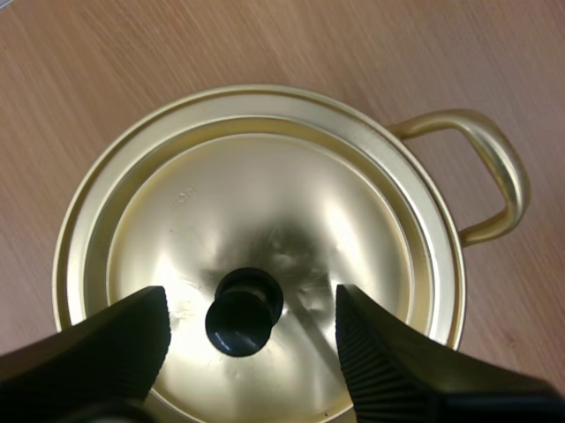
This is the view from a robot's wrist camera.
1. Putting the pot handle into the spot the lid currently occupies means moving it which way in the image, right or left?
left
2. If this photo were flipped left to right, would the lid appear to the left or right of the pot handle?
right
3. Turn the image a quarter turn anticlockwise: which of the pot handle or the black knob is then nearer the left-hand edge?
the pot handle
